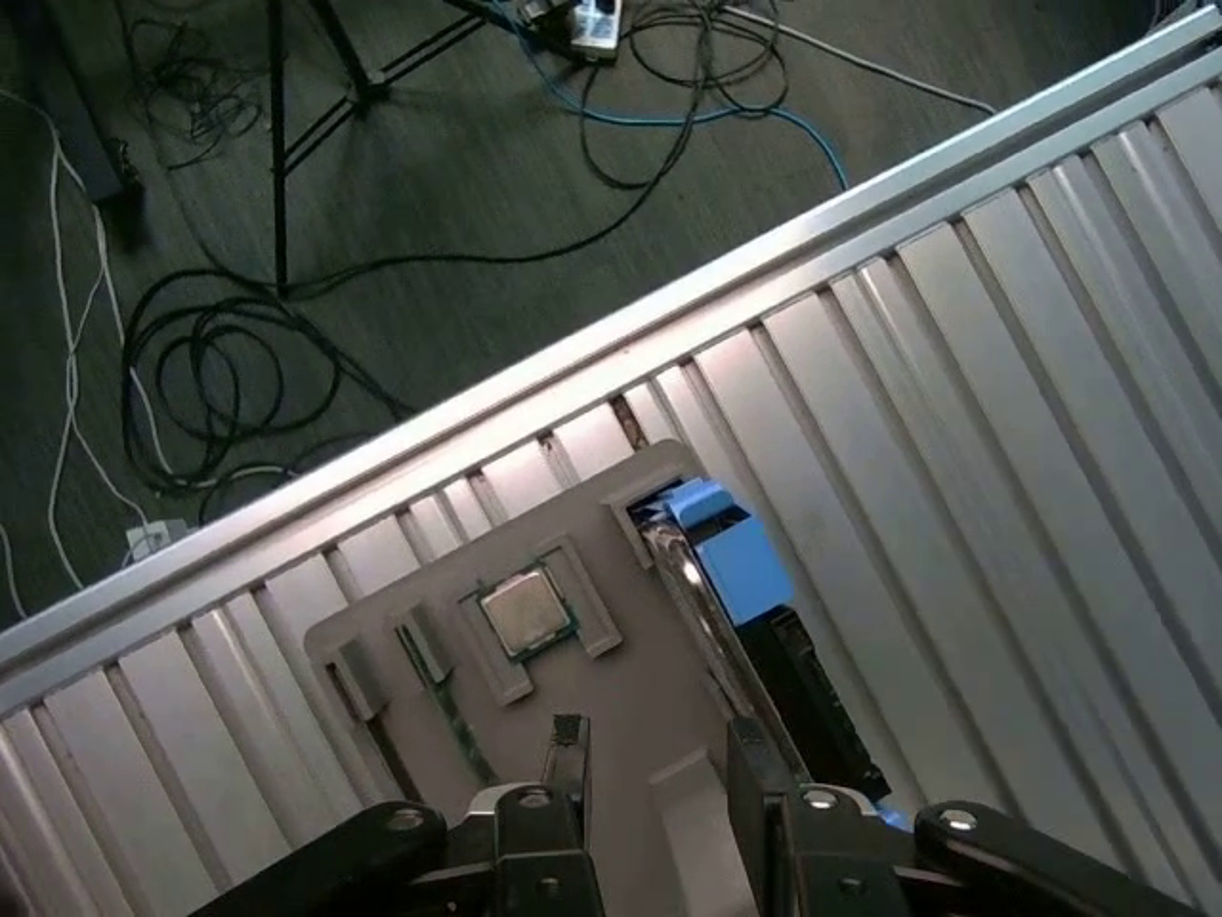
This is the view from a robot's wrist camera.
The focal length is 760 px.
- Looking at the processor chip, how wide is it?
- Approximately 3.4 cm
